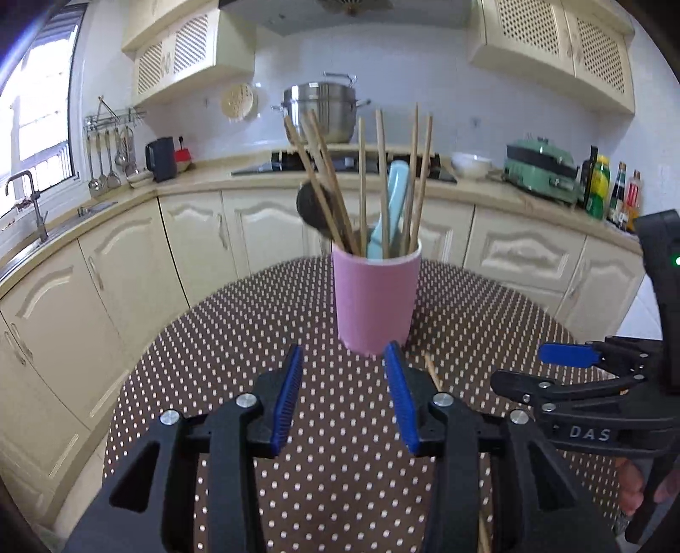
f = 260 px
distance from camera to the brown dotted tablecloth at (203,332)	28 cm.
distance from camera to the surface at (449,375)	23 cm.
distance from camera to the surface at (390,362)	11 cm.
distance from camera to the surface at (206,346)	27 cm.
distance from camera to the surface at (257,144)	125 cm.
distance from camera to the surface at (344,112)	81 cm.
